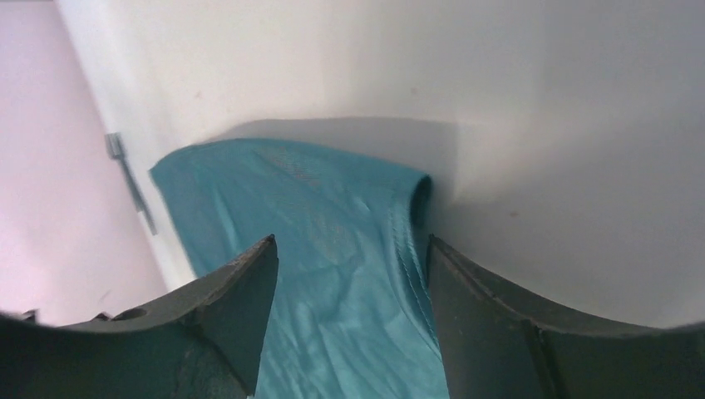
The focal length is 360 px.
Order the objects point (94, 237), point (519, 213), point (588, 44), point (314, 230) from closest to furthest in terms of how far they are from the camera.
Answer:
point (588, 44) → point (519, 213) → point (314, 230) → point (94, 237)

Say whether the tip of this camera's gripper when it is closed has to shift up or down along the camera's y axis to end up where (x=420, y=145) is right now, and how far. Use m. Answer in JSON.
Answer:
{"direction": "up", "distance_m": 0.038}

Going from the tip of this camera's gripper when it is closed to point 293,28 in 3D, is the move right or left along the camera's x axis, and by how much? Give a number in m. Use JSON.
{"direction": "left", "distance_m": 0.028}

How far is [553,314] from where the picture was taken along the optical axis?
0.070 meters

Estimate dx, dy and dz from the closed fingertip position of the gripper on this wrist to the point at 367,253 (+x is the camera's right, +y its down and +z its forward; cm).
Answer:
(0.7, 1.1, 3.5)

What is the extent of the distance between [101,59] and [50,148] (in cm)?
29.1

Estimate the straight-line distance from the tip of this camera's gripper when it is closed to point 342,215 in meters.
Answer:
0.038

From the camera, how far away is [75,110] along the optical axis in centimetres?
69.7

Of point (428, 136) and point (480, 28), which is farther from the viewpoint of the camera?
point (428, 136)

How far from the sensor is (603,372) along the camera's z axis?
4.8 centimetres

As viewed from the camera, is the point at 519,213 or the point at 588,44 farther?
the point at 519,213

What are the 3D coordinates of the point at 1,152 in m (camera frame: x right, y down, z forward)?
(-0.640, -0.085, 0.642)

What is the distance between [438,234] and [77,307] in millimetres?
926

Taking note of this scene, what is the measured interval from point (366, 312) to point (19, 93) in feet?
2.605

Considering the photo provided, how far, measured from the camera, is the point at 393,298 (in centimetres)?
17.9

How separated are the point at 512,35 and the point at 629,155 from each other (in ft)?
0.148

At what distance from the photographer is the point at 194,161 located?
0.346m

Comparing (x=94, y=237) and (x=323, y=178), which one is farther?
(x=94, y=237)

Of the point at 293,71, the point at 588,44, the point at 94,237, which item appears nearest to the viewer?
the point at 588,44

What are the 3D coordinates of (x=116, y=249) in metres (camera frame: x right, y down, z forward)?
(-0.539, 0.113, 0.802)

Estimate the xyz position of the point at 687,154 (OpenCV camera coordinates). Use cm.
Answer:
(7.7, -1.1, 8.3)

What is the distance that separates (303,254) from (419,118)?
5.42 inches

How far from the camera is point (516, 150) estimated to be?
11.2 centimetres

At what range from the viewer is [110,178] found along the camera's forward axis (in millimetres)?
762

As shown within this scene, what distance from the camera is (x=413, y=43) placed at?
126 mm

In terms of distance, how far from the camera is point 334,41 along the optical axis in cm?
15.5

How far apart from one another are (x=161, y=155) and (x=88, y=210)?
449 millimetres
